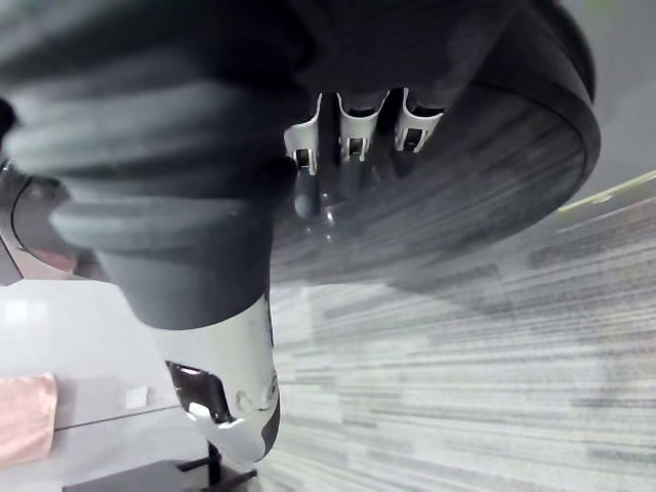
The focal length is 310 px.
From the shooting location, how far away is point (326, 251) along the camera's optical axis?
33.5 cm

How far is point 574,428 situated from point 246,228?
1.999ft

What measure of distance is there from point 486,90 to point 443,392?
0.619 metres

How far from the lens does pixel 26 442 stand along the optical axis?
1.054 meters

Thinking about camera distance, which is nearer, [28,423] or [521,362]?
[521,362]

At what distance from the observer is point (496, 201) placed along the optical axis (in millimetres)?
243

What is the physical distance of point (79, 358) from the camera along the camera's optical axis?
1.238 meters

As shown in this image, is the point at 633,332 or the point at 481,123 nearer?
the point at 481,123

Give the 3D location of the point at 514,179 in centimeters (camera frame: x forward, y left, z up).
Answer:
(21.6, -13.6, 5.5)

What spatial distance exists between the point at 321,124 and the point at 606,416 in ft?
1.873

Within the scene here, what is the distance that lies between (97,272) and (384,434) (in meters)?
0.717

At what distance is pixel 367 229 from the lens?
0.921ft

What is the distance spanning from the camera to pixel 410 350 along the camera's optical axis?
2.260 ft

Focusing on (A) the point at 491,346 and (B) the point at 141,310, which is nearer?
(B) the point at 141,310

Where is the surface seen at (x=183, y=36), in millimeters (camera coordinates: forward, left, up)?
(40, 18, 29)

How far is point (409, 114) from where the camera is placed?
0.101 m

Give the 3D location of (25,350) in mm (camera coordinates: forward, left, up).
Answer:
(1150, 1108, -347)

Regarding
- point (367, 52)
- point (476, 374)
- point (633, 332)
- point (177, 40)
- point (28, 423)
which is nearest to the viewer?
point (177, 40)

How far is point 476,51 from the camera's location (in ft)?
0.209

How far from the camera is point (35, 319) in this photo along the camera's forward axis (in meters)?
1.197

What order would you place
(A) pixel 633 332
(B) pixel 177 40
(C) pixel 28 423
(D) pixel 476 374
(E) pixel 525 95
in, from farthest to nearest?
(C) pixel 28 423
(D) pixel 476 374
(A) pixel 633 332
(E) pixel 525 95
(B) pixel 177 40

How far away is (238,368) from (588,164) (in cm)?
24.3

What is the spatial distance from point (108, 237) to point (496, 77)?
0.158 m
